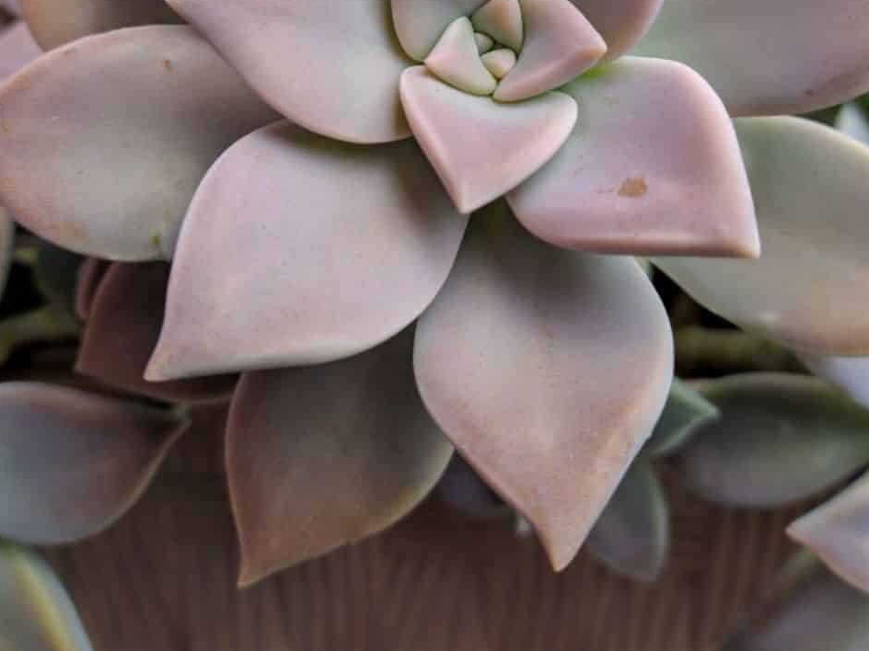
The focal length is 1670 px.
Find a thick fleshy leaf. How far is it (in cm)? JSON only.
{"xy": [544, 371], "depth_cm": 17.3}
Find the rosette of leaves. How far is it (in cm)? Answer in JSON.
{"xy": [461, 73], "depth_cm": 18.3}
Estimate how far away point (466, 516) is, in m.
0.22
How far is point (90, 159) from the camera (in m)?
0.18
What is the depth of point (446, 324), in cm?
17.6
